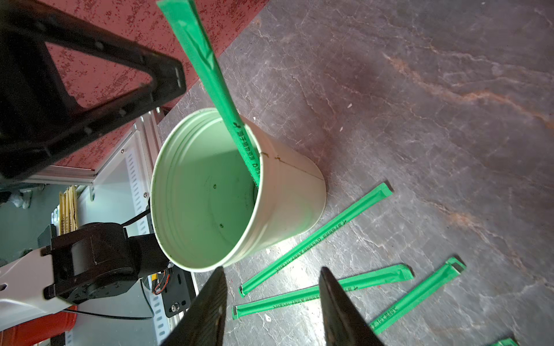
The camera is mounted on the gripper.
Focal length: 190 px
> A curtain is raised over the photo from its bottom edge. Which of the green straw at x=379, y=192 or the laid straw at x=397, y=273 gets covered first? Format: JSON
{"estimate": "the laid straw"}
> Trimming one side off the image so that the laid straw at x=397, y=273 stays in, which side goes, the left or right? Format: JSON
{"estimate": "left"}
> Turning the picture 90 degrees anticlockwise into portrait, which half would hold the laid straw at x=397, y=273, the bottom or top? Format: JSON
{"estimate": "top"}
